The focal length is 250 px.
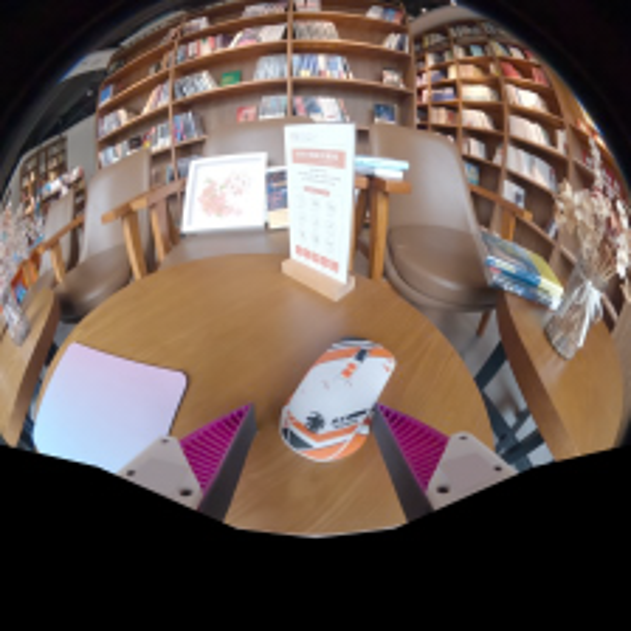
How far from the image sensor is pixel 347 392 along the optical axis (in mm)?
188

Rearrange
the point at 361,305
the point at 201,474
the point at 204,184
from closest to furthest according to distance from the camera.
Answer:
the point at 201,474, the point at 361,305, the point at 204,184

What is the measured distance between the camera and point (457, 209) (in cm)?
81.6

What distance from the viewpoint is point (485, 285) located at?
529 mm

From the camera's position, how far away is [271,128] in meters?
0.702

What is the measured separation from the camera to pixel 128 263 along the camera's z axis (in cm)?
64.3

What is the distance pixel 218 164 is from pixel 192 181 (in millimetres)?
107

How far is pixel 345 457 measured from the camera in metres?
0.170

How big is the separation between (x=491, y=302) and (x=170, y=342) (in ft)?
2.350

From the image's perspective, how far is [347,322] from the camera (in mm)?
286

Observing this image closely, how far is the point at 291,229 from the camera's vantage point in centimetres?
32.8

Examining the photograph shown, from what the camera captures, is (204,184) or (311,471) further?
(204,184)

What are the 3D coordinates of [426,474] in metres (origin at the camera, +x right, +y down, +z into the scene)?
(0.044, 0.063, 0.074)

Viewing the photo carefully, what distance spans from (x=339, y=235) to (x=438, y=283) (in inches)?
15.00

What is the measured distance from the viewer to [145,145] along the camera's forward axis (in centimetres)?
120.7

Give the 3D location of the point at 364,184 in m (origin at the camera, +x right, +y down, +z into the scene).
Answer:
(0.111, -0.291, 0.492)

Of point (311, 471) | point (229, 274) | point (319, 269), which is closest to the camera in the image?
point (311, 471)

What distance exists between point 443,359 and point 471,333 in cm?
102.8

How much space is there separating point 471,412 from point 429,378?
0.059 metres

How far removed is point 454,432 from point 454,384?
55mm

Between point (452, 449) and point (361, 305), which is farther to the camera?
point (361, 305)

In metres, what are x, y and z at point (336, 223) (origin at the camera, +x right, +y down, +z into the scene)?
(0.024, -0.103, 0.269)

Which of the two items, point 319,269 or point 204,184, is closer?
point 319,269
